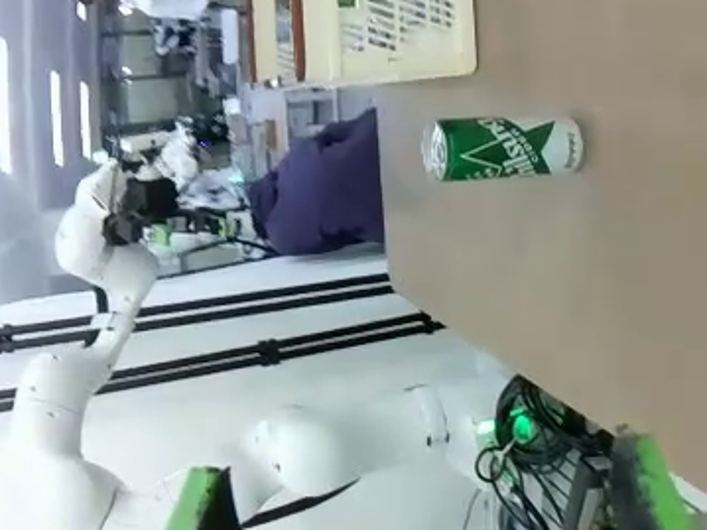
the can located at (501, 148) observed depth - 55.8 cm
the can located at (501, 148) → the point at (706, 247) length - 18.3 cm
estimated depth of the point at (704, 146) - 44.4 cm
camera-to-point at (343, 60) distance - 71.6 cm
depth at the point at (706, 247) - 45.4 cm
